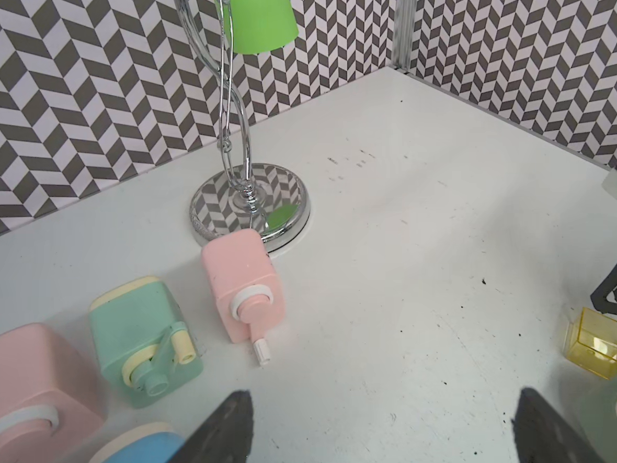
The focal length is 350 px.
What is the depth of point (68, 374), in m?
0.260
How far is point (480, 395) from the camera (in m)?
0.314
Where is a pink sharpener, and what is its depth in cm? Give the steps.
Location: (246, 287)
Edge pixels: (218, 309), (281, 287)
Span in the image = sqrt((281 - 218)^2 + (309 - 287)^2) = 67 px
Actual span ≈ 5.5 cm
Distance from the camera = focal length * actual span / span in the image = 350 * 5.5 / 67 = 28.7 cm
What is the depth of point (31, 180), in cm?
43.3
